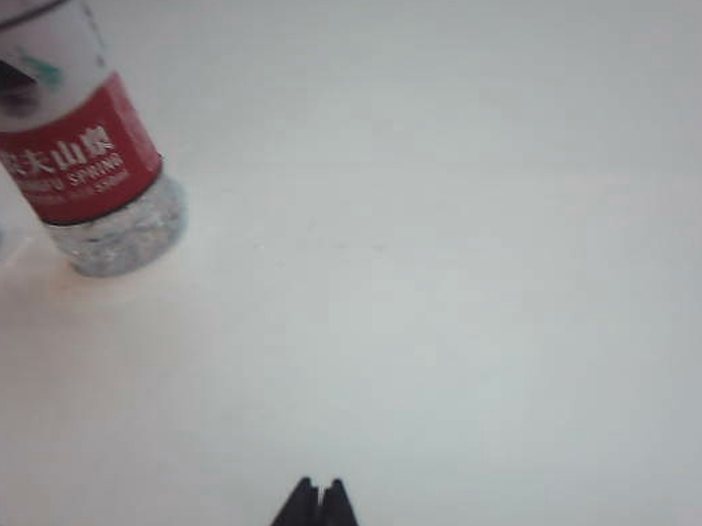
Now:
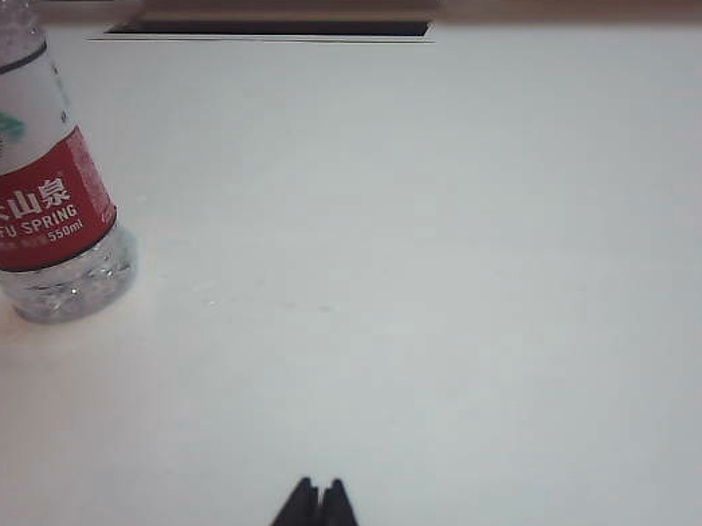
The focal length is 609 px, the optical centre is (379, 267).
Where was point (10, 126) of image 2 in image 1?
[46, 74]
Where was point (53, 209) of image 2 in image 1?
[97, 159]
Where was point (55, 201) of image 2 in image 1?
[99, 151]
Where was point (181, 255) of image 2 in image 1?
[229, 204]
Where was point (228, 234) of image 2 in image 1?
[275, 180]
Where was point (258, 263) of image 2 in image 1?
[306, 208]
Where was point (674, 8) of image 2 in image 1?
out of view
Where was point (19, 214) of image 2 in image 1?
[64, 165]
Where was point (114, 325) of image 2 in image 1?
[167, 275]
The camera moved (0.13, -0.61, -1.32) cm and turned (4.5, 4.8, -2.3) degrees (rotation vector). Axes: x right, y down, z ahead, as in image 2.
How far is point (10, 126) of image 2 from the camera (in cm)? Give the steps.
Same point in image 1: (46, 74)
Lens distortion: small
Without the rotation = (46, 74) rotated by (-4.5, -4.8, 2.3) degrees = (-7, 103)
Parallax in y = 103 - 126 = -23 px
Pixels from centre = 103 - 267 = -164 px
Depth = (focal length * move down - pixels from centre * move ahead) / parallax = (609 * (-0.61) - (-164) * (-1.32)) / (-23) = (-371.49 - 216.48) / (-23) = -587.97 / (-23) = 25.6 cm
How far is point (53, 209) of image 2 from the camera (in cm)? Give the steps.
Same point in image 1: (97, 159)
Lens distortion: small
Without the rotation = (97, 159) rotated by (-4.5, -4.8, 2.3) degrees = (40, 192)
Parallax in y = 192 - 209 = -17 px
Pixels from centre = 192 - 267 = -75 px
Depth = (focal length * move down - pixels from centre * move ahead) / parallax = (609 * (-0.61) - (-75) * (-1.32)) / (-17) = (-371.49 - 99) / (-17) = -470.49 / (-17) = 27.7 cm
